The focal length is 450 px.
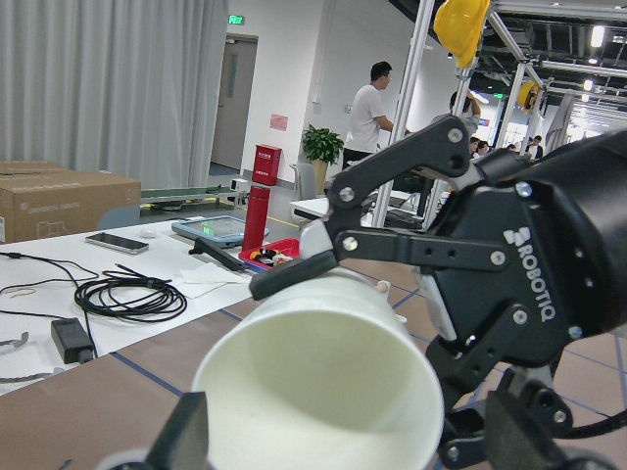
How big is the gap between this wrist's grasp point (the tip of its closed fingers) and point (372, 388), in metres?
0.032

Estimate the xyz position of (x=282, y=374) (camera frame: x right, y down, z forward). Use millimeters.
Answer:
(-14, 58, 193)

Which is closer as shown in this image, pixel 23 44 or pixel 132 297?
pixel 132 297

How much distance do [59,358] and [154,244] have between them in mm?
640

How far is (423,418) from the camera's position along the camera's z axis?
15.8 centimetres

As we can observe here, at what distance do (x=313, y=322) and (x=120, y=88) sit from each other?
13.387 feet

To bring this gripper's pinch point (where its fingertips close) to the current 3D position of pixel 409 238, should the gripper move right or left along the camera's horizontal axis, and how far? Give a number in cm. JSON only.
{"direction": "right", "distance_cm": 2.4}

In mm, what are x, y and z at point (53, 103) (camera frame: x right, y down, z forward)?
(-1941, -990, 3352)

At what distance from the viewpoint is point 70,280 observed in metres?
1.058

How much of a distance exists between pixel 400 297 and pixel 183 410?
3.424 feet

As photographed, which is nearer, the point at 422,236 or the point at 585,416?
the point at 422,236

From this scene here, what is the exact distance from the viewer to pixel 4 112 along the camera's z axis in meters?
3.097

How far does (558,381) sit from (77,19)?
12.348ft

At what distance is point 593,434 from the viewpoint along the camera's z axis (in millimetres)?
211

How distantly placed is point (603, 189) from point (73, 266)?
119.8cm

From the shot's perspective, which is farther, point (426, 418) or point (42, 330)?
point (42, 330)

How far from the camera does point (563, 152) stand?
0.195 m

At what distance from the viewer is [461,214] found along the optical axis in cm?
18.5

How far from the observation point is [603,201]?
168 mm

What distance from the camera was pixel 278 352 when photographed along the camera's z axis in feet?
0.625

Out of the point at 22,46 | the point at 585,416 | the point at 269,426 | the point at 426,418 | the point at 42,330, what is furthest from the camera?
the point at 22,46

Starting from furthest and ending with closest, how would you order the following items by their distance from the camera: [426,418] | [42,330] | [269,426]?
[42,330] > [269,426] > [426,418]

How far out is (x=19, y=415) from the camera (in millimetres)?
538

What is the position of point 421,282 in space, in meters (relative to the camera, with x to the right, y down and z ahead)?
(0.044, 0.019, 0.189)

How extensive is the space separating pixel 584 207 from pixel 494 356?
0.221 ft

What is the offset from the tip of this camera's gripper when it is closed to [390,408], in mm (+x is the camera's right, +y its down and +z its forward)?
(17, 10, 17)

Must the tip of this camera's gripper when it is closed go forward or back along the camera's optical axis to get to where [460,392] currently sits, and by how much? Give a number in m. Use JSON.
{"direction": "forward", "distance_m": 0.026}
